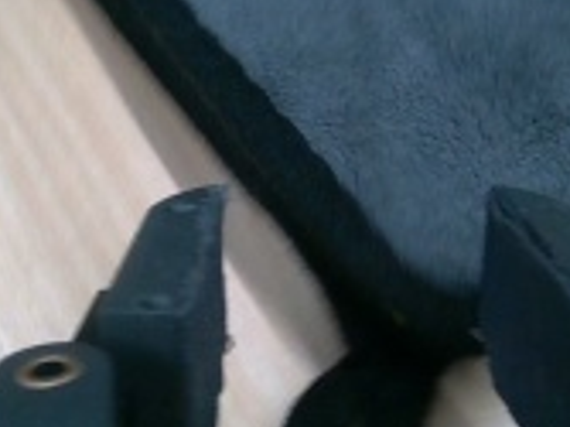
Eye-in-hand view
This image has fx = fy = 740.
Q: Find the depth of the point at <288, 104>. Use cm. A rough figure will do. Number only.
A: 16
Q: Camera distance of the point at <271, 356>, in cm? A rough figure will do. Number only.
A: 14
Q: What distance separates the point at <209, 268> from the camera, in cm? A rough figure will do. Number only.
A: 8
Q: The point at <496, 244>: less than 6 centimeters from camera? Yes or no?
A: No
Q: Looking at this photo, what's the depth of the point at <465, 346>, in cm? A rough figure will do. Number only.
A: 13
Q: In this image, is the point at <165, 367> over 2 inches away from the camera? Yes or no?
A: Yes
